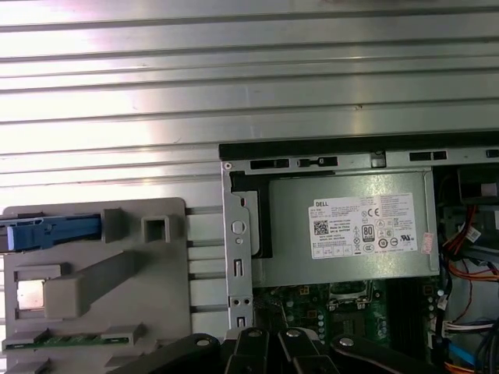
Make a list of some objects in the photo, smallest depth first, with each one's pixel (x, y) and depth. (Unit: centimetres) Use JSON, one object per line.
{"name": "blue plastic part", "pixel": [43, 232], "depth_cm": 23.8}
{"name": "blue plastic part", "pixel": [465, 355], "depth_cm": 31.7}
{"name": "green motherboard", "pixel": [359, 308], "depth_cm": 35.7}

